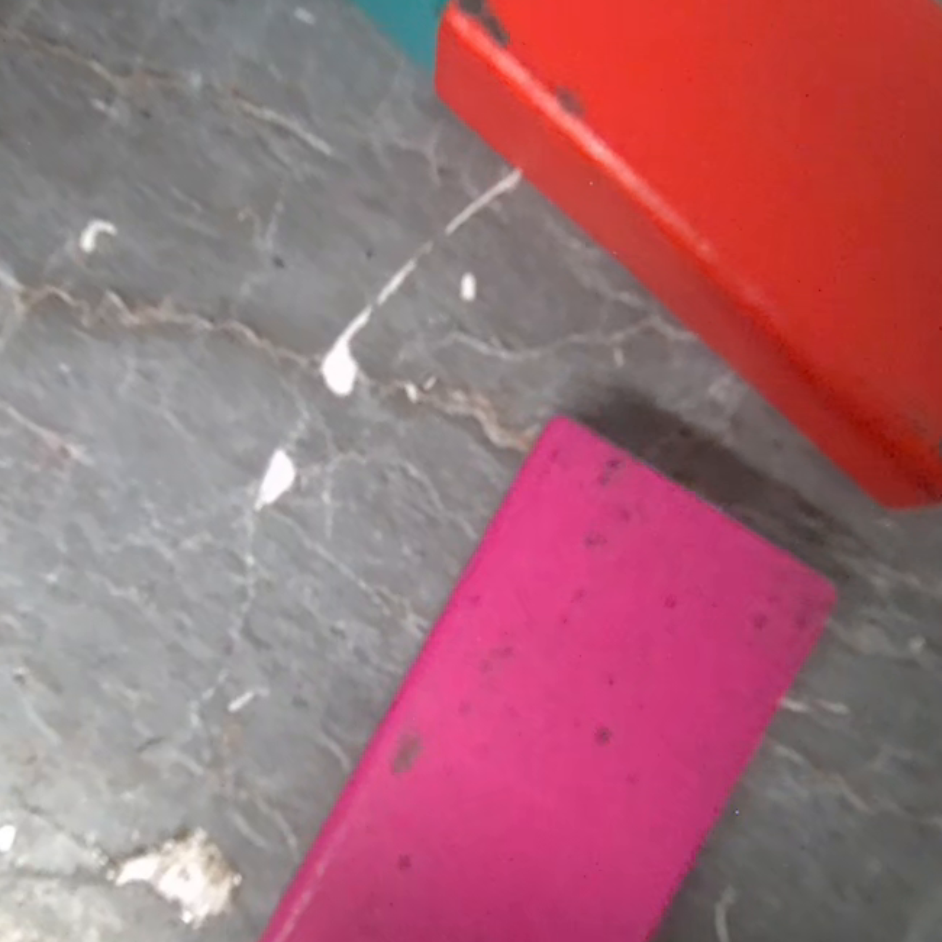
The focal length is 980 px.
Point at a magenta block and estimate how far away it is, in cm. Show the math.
Location: (623, 636)
Edges: (372, 739), (667, 903)
Span in pixels = √((667 - 372)² + (903 - 739)²) = 338 px
Real span ≈ 2.8 cm
Depth = focal length · real span / span in pixels = 980 · 2.8 / 338 = 8.1 cm
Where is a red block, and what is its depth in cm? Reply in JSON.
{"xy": [690, 51], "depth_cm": 8.2}
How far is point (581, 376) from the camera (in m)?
0.10
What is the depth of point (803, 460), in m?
0.10
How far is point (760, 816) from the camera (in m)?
0.10
